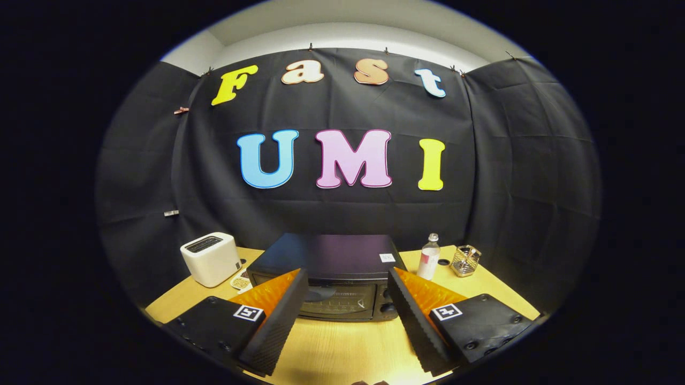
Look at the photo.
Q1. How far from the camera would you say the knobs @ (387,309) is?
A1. The knobs @ (387,309) sits about 29.4 centimeters away.

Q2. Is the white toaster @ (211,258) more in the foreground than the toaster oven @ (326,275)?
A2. No

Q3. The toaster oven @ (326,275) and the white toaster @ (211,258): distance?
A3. roughly 41.0 centimeters

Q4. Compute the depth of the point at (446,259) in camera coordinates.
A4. The depth is 61.5 centimeters.

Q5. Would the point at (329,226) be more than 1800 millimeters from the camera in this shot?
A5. No

